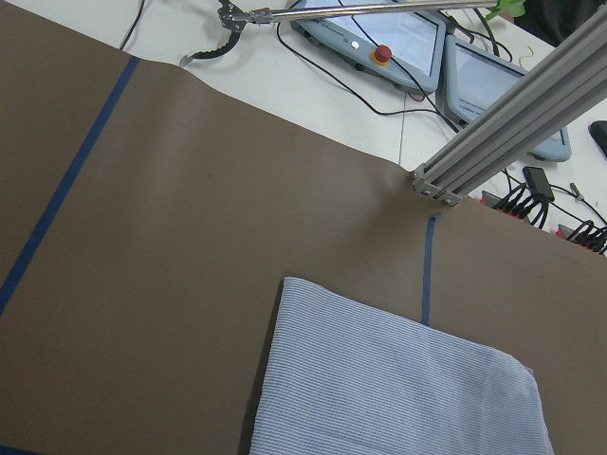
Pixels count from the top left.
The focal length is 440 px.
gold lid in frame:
no
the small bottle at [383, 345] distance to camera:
not visible
